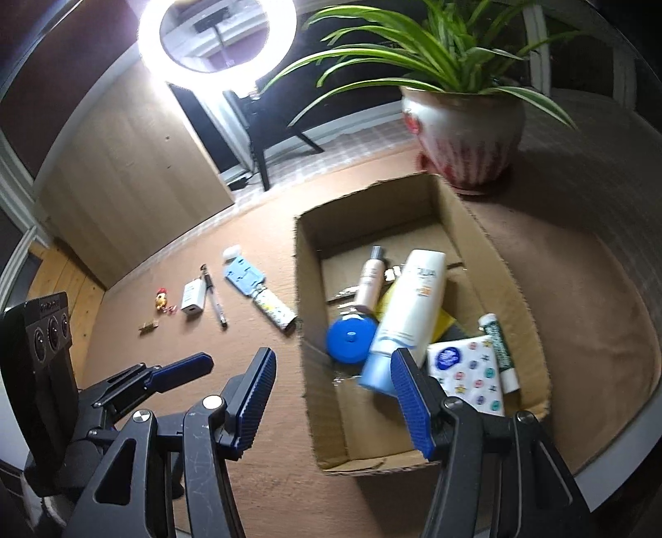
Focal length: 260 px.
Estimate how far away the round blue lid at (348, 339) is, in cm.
24.5
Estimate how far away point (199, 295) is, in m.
0.350
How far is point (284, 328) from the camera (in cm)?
27.5
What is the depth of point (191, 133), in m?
0.376
